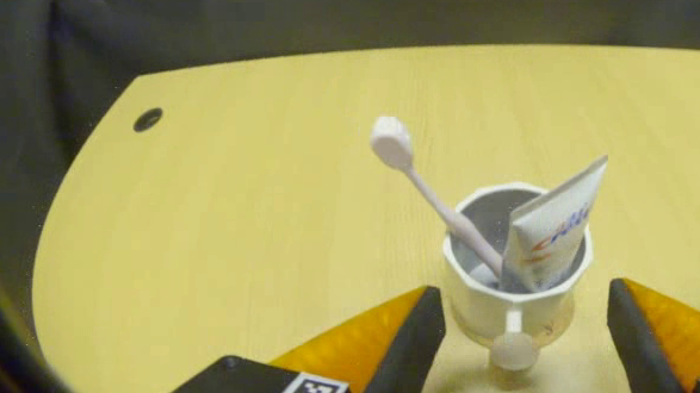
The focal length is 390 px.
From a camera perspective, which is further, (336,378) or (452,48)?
(452,48)

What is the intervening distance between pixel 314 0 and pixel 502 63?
1.060 ft

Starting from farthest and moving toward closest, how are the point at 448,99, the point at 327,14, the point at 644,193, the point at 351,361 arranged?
the point at 327,14 > the point at 448,99 > the point at 644,193 > the point at 351,361

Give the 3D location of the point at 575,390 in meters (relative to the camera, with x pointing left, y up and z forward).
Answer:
(-0.130, -0.161, 0.200)

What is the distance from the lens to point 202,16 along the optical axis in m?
0.600

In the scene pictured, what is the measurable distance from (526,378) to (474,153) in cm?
25.0

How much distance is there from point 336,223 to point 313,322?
105 mm

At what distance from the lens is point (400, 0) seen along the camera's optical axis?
1.677 ft

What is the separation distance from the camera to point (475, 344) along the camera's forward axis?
24.6cm

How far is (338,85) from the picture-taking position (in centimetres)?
50.5

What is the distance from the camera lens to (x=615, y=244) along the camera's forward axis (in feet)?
0.853

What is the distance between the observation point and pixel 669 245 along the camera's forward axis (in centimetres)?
24.0

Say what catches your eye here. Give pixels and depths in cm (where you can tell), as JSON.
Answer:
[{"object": "white toothbrush", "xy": [419, 180]}, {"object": "white cup", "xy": [513, 305], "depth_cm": 15.2}, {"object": "toothpaste tube", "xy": [555, 228]}, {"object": "wooden desktop", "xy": [227, 234], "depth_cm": 36.8}]

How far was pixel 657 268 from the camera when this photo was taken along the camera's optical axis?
0.233 metres

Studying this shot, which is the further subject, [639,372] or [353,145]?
[353,145]

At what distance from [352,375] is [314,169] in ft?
1.036

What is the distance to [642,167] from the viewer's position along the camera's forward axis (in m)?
0.299

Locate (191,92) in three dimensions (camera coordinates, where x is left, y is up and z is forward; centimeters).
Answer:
(27.9, 17.0, 58.1)
